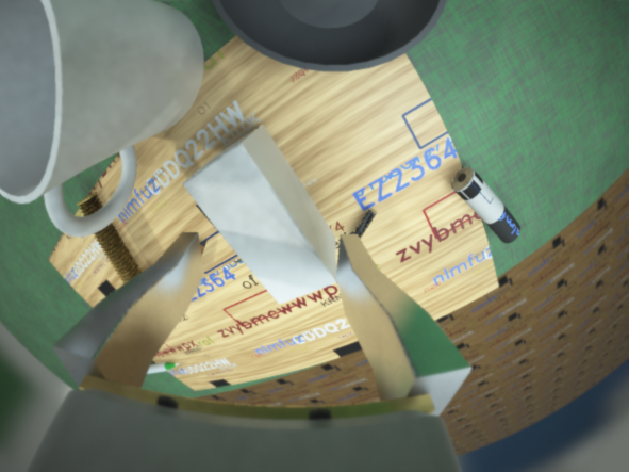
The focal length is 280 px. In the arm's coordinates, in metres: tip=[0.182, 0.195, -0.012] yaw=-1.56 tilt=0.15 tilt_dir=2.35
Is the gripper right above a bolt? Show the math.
Bolt: at (365, 222)
Going straight down, the gripper lands at: (270, 249)
Error right in the picture ~ 0.052 m
Error up in the picture ~ -0.004 m
Picture right, in the arm's axes = (cos(yaw), sin(yaw)) = (cos(-1.56), sin(-1.56)) = (0.011, -1.000)
Picture up, in the arm's axes = (-sin(yaw), cos(yaw)) = (1.000, 0.011)
Move = error right * picture right + error up * picture up = 0.052 * (0.011, -1.000) + (-0.004) * (1.000, 0.011) = (-0.003, -0.052) m
Target = tip + move = (0.182, 0.195) + (-0.003, -0.052) = (0.179, 0.143) m
Length of the move = sqrt((-0.003)**2 + (-0.052)**2) = 0.052 m
Lined up (within 0.02 m)? 0.052 >= 0.02, so no
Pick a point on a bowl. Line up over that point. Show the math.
Bowl: at (330, 9)
Going straight down, the gripper lands at: (270, 249)
Error right in the picture ~ 0.024 m
Error up in the picture ~ 0.120 m
Picture right, in the arm's axes = (cos(yaw), sin(yaw)) = (cos(-1.56), sin(-1.56)) = (0.011, -1.000)
Picture up, in the arm's axes = (-sin(yaw), cos(yaw)) = (1.000, 0.011)
Move = error right * picture right + error up * picture up = 0.024 * (0.011, -1.000) + 0.120 * (1.000, 0.011) = (0.120, -0.023) m
Target = tip + move = (0.182, 0.195) + (0.120, -0.023) = (0.302, 0.172) m
Length of the move = sqrt(0.120**2 + (-0.023)**2) = 0.122 m
Already lined up (within 0.02 m)? 0.122 >= 0.02, so no
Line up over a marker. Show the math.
Marker: at (161, 367)
Going straight down, the gripper lands at: (270, 249)
Error right in the picture ~ -0.155 m
Error up in the picture ~ -0.229 m
Picture right, in the arm's axes = (cos(yaw), sin(yaw)) = (cos(-1.56), sin(-1.56)) = (0.011, -1.000)
Picture up, in the arm's axes = (-sin(yaw), cos(yaw)) = (1.000, 0.011)
Move = error right * picture right + error up * picture up = -0.155 * (0.011, -1.000) + (-0.229) * (1.000, 0.011) = (-0.231, 0.152) m
Target = tip + move = (0.182, 0.195) + (-0.231, 0.152) = (-0.049, 0.347) m
Length of the move = sqrt((-0.231)**2 + 0.152**2) = 0.277 m
Already lined up (within 0.02 m)? 0.277 >= 0.02, so no
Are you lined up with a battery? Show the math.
Battery: at (485, 204)
Going straight down, the gripper lands at: (270, 249)
Error right in the picture ~ 0.126 m
Error up in the picture ~ 0.020 m
Picture right, in the arm's axes = (cos(yaw), sin(yaw)) = (cos(-1.56), sin(-1.56)) = (0.011, -1.000)
Picture up, in the arm's axes = (-sin(yaw), cos(yaw)) = (1.000, 0.011)
Move = error right * picture right + error up * picture up = 0.126 * (0.011, -1.000) + 0.020 * (1.000, 0.011) = (0.021, -0.126) m
Target = tip + move = (0.182, 0.195) + (0.021, -0.126) = (0.203, 0.069) m
Length of the move = sqrt(0.021**2 + (-0.126)**2) = 0.128 m
Lined up (within 0.02 m)? 0.128 >= 0.02, so no
